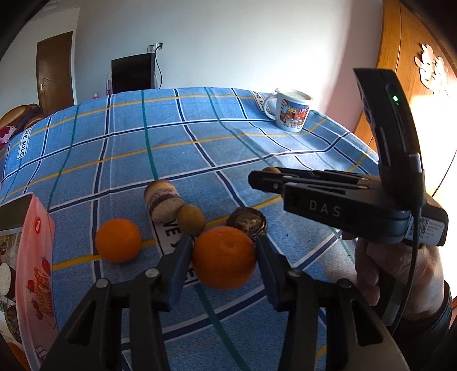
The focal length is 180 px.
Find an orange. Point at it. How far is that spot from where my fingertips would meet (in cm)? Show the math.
Where the fingertips would meet: pixel (223, 240), depth ≈ 13.1 cm
Orange: pixel (224, 258), depth ≈ 9.9 cm
Forward = object depth − fingertip depth = 9.9 − 13.1 = -3.2 cm
Right of the fingertips ≈ 0.1 cm
Down from the fingertips ≈ 0.3 cm
Total distance = √(forward² + right² + down²) = √((-3.2)² + 0.1² + 0.3²) = 3.2 cm
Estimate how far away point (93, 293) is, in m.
0.054
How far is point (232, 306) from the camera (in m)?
0.111
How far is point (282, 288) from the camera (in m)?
0.068
